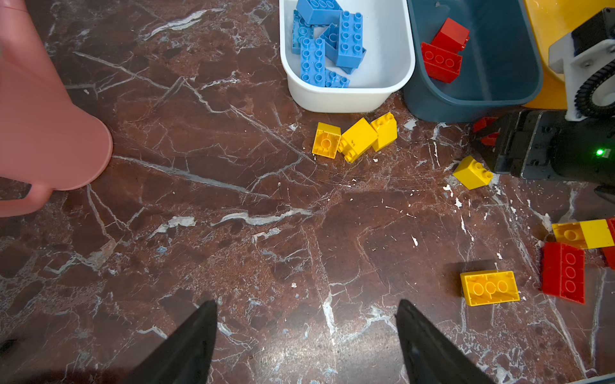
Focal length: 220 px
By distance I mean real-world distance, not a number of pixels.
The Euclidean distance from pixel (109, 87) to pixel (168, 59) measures 3.3 inches.
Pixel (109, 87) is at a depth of 11.5 inches.
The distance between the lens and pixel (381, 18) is 12.7 inches.
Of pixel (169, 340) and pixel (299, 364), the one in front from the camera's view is pixel (169, 340).
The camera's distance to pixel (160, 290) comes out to 9.7 inches.
